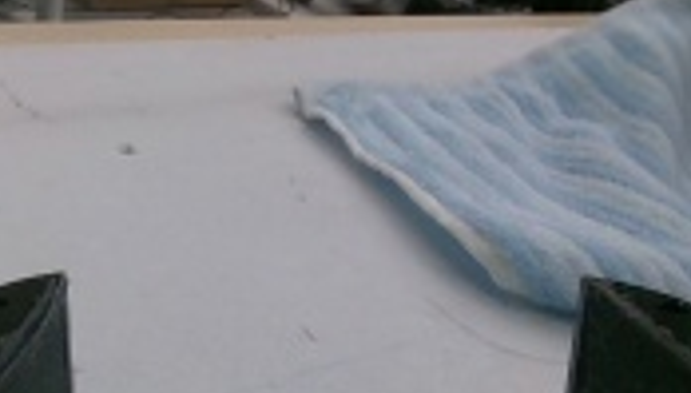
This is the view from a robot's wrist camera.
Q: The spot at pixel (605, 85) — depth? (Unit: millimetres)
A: 369 millimetres
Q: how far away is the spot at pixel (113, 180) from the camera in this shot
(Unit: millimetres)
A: 259 millimetres
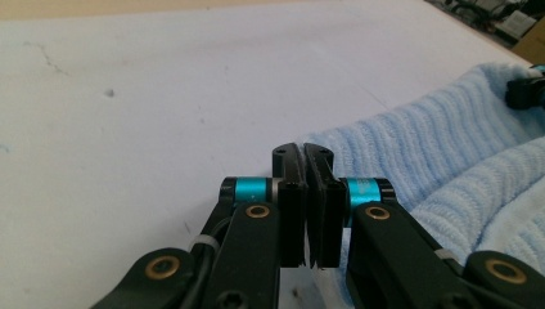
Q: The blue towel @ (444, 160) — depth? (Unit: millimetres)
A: 204 millimetres
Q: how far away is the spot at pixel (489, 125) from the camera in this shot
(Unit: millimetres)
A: 229 millimetres
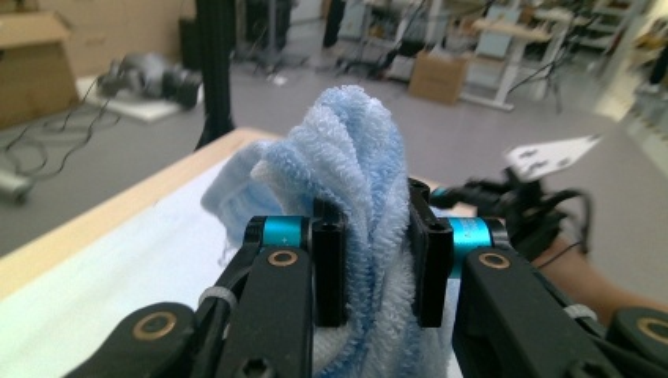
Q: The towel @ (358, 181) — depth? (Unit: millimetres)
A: 93 millimetres
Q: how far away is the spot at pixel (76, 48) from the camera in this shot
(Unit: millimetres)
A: 2236 millimetres
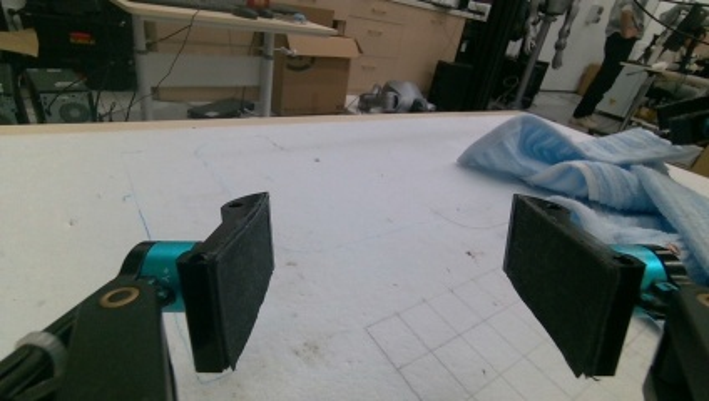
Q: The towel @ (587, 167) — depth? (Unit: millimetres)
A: 307 millimetres
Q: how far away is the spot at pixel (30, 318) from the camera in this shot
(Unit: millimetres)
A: 144 millimetres
